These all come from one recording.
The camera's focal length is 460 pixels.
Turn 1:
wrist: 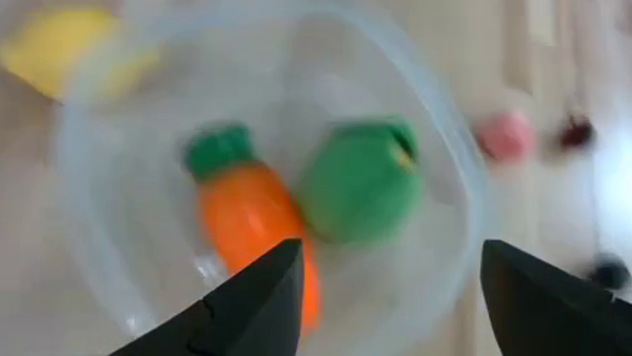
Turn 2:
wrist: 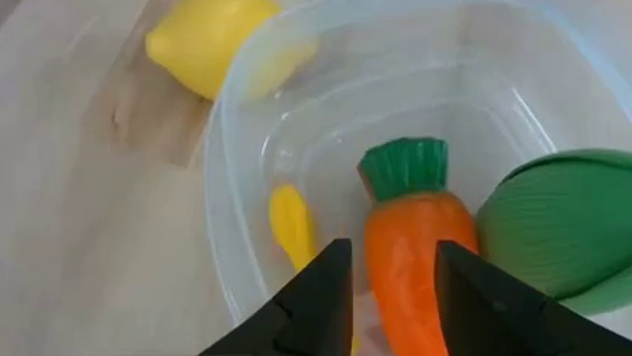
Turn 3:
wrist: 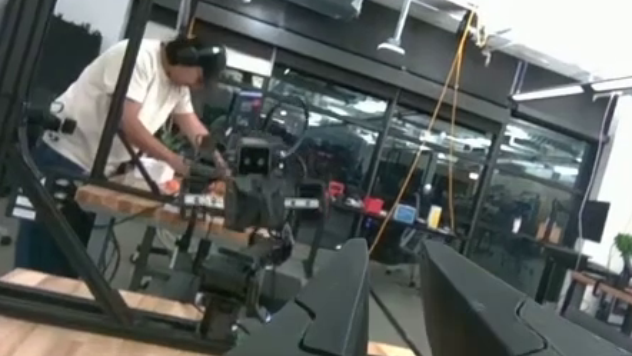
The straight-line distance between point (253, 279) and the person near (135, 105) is one thousand four hundred forty millimetres.
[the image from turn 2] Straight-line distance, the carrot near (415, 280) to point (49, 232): one hundred twenty-nine millimetres.
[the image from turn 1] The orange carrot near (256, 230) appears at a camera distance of one hundred ninety-five millimetres.
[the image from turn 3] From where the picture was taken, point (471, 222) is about four thousand seven hundred thirty-three millimetres away.
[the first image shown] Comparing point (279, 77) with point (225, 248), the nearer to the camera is point (225, 248).
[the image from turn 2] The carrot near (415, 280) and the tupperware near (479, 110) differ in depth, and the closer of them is the carrot.
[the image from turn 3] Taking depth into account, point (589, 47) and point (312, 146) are two thousand seven hundred thirteen millimetres apart.
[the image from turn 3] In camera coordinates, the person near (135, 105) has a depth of one thousand nine hundred forty-four millimetres.
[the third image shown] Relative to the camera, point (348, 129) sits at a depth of four thousand seven hundred twenty millimetres.
